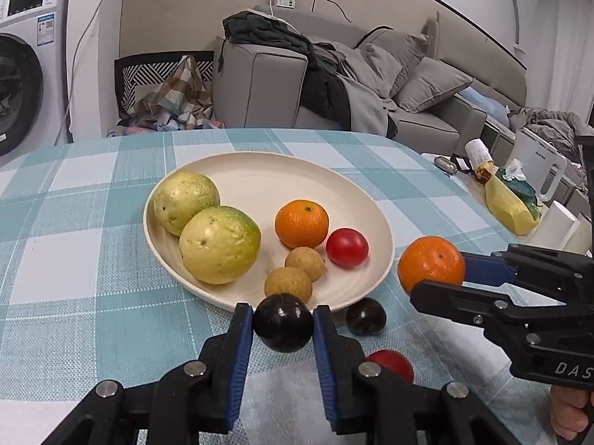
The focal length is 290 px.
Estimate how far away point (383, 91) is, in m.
1.113
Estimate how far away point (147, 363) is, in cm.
14.1
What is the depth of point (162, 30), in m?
1.104
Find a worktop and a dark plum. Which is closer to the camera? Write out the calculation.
Worktop: at (52, 272), depth ≈ 16.8 cm
Dark plum: at (283, 329), depth ≈ 11.3 cm
Compare the depths: 11.3 < 16.8
Answer: dark plum
